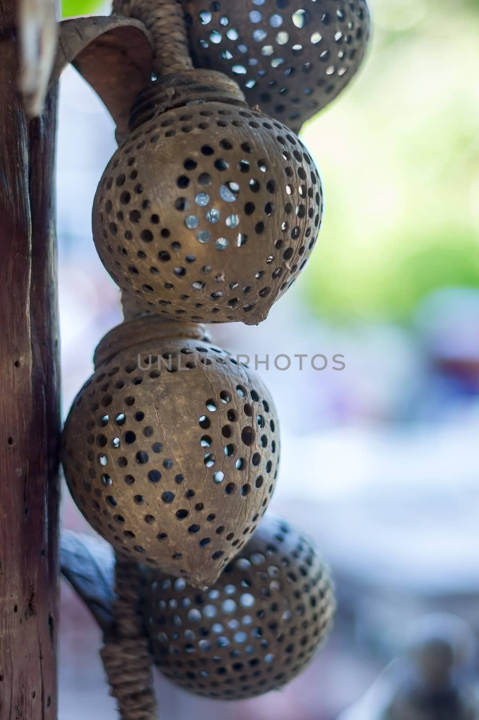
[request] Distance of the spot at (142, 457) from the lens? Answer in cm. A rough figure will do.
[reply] About 57 centimeters from the camera.
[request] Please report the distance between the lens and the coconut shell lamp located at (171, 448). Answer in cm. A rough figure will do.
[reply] 57 centimeters or so.
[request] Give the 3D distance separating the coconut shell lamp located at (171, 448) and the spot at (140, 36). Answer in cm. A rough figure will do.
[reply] The distance is about 22 centimeters.
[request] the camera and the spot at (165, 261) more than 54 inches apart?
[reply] No.
